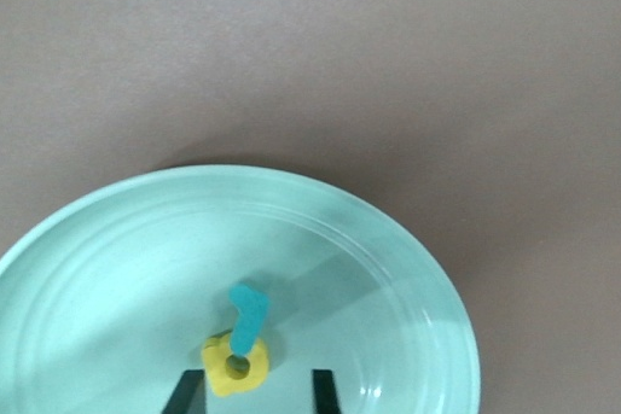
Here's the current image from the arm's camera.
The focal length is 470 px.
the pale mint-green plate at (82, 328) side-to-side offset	7 cm to the left
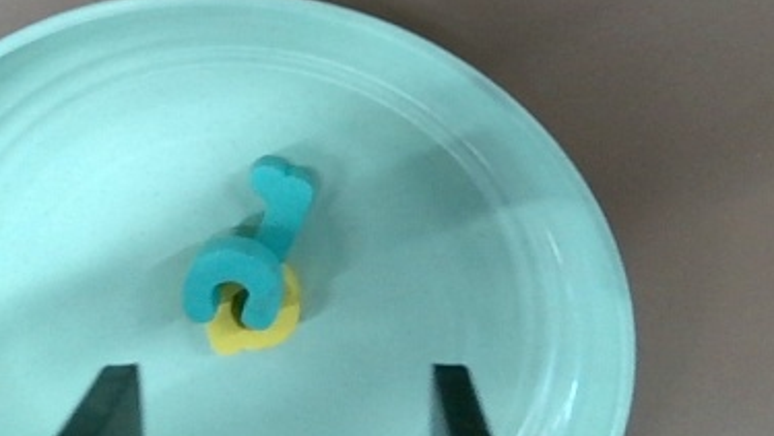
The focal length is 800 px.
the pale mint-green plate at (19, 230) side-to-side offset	7 cm to the left
